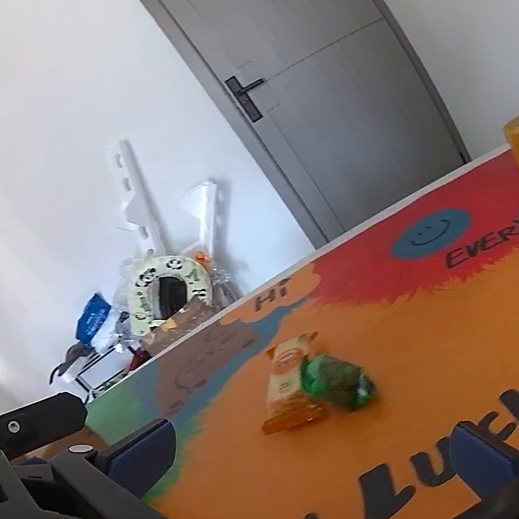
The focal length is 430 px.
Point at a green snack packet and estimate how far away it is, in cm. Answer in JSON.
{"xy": [341, 383], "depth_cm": 28.6}
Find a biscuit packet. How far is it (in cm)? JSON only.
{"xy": [290, 407], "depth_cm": 31.3}
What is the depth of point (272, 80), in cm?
161.9
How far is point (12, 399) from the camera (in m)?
2.349
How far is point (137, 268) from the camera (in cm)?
164.7
